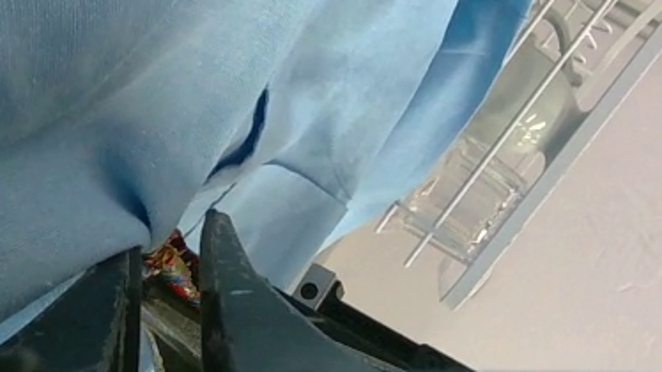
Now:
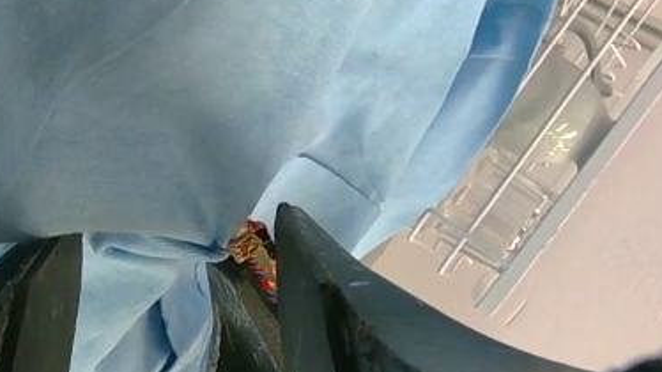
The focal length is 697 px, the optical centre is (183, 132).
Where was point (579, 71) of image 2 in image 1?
[552, 63]
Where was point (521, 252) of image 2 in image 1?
[488, 245]
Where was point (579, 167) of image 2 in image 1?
[548, 159]
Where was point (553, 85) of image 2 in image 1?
[525, 76]
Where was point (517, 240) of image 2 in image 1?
[484, 233]
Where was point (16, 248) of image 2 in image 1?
on the gripper
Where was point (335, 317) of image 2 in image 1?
on the gripper
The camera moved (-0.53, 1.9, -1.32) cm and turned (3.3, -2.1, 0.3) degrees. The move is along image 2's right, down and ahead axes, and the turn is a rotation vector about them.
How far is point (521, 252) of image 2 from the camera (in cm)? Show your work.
Match in image 1: (488, 245)
Lens distortion: small
Without the rotation = (488, 245) rotated by (-3.3, 2.1, -0.3) degrees = (523, 287)
Shift in y = 287 − 252 = 35 px
Pixels from centre = 287 − 132 = 155 px
Depth = (focal length × move down − pixels from centre × move ahead) ÷ shift = (697 × 1.9 − 155 × (-1.32)) ÷ 35 = (1324.3 − (-204.6)) ÷ 35 = 1528.9 ÷ 35 = 43.7 cm
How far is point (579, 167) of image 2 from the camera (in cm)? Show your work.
Match in image 1: (548, 159)
Lens distortion: small
Without the rotation = (548, 159) rotated by (-3.3, 2.1, -0.3) degrees = (583, 198)
Shift in y = 198 − 167 = 31 px
Pixels from centre = 198 − 132 = 66 px
Depth = (focal length × move down − pixels from centre × move ahead) ÷ shift = (697 × 1.9 − 66 × (-1.32)) ÷ 31 = (1324.3 − (-87.12)) ÷ 31 = 1411.42 ÷ 31 = 45.5 cm
